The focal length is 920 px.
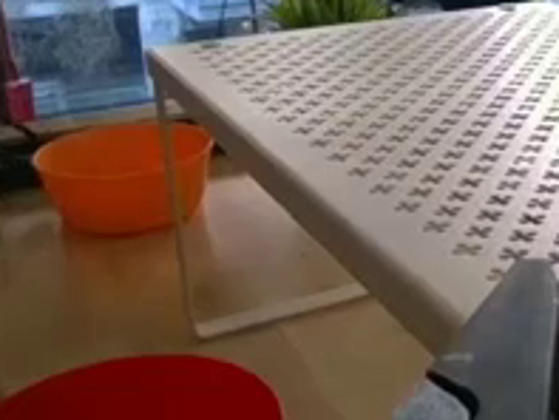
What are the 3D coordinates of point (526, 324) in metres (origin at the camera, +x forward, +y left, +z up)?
(0.083, -0.023, -0.011)

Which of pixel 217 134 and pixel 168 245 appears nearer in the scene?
pixel 217 134

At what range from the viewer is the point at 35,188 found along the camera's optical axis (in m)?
0.749

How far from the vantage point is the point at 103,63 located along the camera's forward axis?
3.240 m

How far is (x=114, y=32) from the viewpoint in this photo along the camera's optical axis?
3.213 m

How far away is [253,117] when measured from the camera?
336 mm

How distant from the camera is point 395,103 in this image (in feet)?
1.080

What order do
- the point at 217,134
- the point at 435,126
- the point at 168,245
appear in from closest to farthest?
the point at 435,126 → the point at 217,134 → the point at 168,245

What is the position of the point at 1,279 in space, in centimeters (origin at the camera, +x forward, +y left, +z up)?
(60.5, 16.2, -4.0)

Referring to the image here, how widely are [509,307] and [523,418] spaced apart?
2.3cm

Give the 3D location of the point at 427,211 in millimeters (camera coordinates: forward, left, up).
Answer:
(241, -39, 0)

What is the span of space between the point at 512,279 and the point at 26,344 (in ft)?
1.516

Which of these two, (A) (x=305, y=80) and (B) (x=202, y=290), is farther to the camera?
(B) (x=202, y=290)

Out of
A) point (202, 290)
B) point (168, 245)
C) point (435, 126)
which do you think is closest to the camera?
point (435, 126)

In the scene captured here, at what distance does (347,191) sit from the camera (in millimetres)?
261

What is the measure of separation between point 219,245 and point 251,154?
0.309m

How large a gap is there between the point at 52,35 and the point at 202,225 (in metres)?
2.681

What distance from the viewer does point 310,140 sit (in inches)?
11.85

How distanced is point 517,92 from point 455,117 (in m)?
0.035

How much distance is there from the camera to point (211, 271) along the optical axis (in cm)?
58.7

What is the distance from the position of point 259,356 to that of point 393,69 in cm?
18.5

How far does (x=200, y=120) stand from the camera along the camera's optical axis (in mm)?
376
